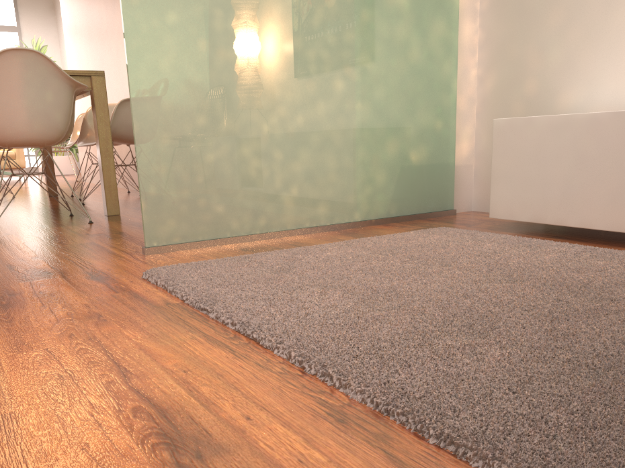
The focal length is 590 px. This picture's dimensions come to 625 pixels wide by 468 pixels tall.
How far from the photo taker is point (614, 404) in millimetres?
803

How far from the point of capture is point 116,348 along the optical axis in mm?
1145

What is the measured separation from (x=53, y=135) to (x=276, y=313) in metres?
2.30

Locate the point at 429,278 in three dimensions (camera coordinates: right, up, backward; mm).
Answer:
(305, -119, -1557)

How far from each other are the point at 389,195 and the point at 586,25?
3.41 feet

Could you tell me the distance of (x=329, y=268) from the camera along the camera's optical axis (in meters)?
1.72

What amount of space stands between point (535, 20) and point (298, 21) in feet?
3.59

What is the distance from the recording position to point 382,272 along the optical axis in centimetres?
165

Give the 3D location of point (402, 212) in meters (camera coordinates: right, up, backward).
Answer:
(0.42, 0.10, -2.82)

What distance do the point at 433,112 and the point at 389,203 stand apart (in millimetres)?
481

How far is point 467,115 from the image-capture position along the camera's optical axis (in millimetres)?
3039

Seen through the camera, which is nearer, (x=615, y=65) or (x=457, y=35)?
(x=615, y=65)

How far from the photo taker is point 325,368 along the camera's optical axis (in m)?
0.97

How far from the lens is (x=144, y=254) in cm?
216

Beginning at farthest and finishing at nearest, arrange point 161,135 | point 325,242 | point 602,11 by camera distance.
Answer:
point 602,11 → point 325,242 → point 161,135

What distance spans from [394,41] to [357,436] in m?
2.23

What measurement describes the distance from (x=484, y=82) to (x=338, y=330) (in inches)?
87.2

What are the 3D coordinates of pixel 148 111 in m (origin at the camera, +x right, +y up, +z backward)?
(-0.58, 0.43, -2.12)

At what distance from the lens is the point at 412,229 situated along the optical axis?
258 cm

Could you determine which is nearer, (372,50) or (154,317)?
(154,317)

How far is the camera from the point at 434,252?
1.92 metres

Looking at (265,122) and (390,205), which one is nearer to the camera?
(265,122)

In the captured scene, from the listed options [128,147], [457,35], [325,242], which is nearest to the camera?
[325,242]
